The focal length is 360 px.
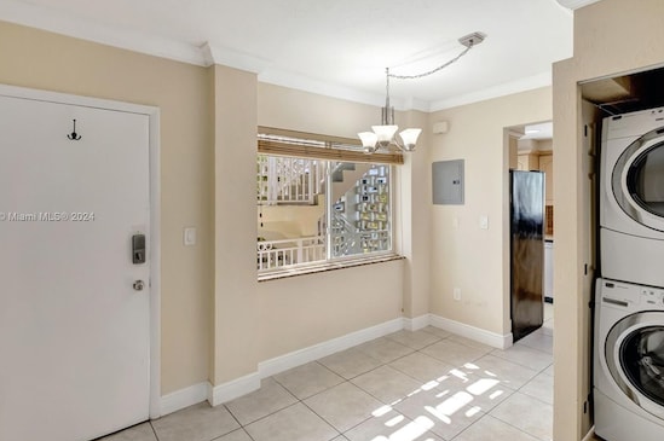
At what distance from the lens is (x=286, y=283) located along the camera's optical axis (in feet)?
10.1

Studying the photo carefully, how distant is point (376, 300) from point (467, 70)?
2308 mm

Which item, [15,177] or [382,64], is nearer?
[15,177]

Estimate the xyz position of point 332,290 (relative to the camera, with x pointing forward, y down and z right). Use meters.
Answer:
(3.38, 0.66, 0.00)

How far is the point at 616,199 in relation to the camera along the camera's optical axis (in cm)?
197

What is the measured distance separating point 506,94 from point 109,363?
3.82 m

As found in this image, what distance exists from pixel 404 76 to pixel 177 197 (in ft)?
6.87

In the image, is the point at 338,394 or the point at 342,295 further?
the point at 342,295

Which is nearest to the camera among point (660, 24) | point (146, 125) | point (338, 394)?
point (660, 24)

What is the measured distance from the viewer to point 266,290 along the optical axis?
2950 millimetres

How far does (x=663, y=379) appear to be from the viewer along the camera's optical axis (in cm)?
192

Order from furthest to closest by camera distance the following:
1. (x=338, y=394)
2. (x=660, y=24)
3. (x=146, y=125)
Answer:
(x=338, y=394) → (x=146, y=125) → (x=660, y=24)

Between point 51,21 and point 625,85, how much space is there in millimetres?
3129

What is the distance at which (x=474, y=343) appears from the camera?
3.61 metres

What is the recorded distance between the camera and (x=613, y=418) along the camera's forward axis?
2.03 metres

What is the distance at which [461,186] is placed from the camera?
373 cm

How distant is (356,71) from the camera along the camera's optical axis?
2957 millimetres

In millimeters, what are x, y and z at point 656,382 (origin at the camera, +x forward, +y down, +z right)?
(1922, 856, 1713)

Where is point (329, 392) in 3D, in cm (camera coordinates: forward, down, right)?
(272, 130, -2)

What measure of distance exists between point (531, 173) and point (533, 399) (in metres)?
2.34

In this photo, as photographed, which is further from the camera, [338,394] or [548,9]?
[338,394]

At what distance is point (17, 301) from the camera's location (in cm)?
192

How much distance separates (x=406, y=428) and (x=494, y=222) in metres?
2.10
